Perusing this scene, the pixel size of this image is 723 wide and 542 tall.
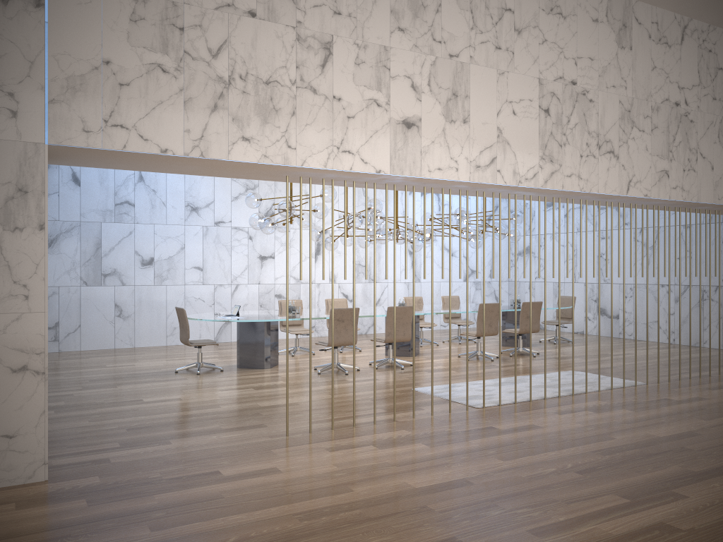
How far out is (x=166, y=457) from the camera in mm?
5213

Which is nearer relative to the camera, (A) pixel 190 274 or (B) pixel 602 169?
(B) pixel 602 169

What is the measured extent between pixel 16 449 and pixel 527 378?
21.4ft

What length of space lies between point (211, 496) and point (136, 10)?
3749 mm

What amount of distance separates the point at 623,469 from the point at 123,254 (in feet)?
33.9

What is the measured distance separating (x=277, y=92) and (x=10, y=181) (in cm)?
226

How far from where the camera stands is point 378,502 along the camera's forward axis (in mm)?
4203

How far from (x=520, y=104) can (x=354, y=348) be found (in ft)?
10.8

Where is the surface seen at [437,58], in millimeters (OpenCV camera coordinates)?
(777, -2173, 6413)

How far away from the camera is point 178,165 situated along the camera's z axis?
560cm

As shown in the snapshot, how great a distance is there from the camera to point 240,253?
1367cm

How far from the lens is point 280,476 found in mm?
4749

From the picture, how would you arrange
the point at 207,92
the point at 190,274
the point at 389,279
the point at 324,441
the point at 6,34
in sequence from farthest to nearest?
1. the point at 389,279
2. the point at 190,274
3. the point at 324,441
4. the point at 207,92
5. the point at 6,34

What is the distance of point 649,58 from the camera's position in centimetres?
809

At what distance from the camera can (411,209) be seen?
15920 millimetres

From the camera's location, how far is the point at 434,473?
4801mm

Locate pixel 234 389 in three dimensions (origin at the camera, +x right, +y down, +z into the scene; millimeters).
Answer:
(-1663, 1551, 8214)

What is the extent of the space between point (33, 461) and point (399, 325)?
6142 millimetres

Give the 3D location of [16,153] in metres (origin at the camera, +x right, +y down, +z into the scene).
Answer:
(-2.50, -0.85, 4.54)

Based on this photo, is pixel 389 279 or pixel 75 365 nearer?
pixel 75 365

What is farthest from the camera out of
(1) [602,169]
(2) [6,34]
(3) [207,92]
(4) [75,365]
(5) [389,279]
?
(5) [389,279]

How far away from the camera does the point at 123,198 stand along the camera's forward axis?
40.9 ft
